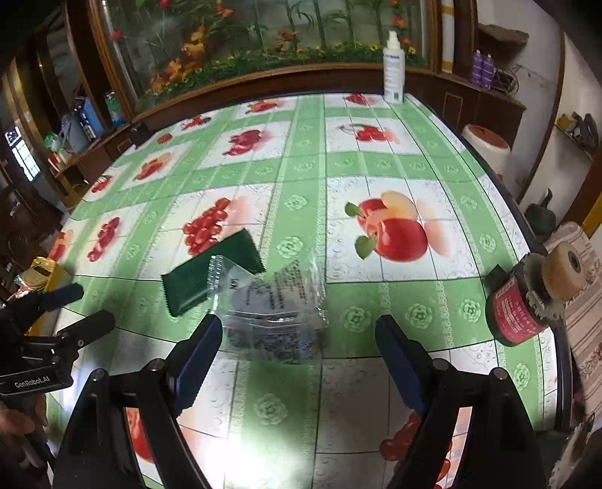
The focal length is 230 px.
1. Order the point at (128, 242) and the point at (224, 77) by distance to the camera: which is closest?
the point at (128, 242)
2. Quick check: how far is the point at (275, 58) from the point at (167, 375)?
1287 millimetres
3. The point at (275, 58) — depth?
847 millimetres
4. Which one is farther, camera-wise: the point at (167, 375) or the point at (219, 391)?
the point at (219, 391)
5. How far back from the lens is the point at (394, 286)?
167 millimetres
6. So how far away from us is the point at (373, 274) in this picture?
176 millimetres
